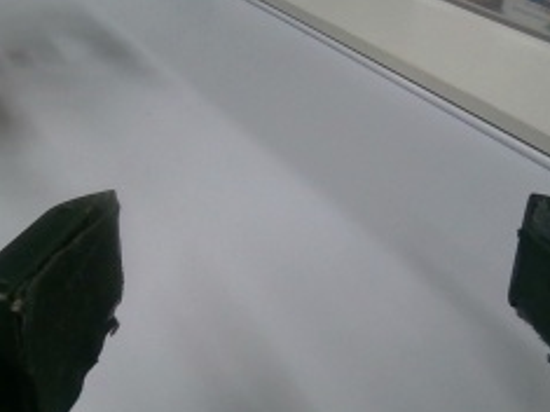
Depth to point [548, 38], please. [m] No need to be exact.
Depth: 0.26 meters.

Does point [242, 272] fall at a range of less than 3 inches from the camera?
No.

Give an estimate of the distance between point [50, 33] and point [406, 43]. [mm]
Somewhere around 239 millimeters.

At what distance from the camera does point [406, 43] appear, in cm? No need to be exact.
Somewhere near 27 centimeters.

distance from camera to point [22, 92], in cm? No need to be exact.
Approximately 30 centimeters.

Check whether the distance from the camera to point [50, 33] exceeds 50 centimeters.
No.

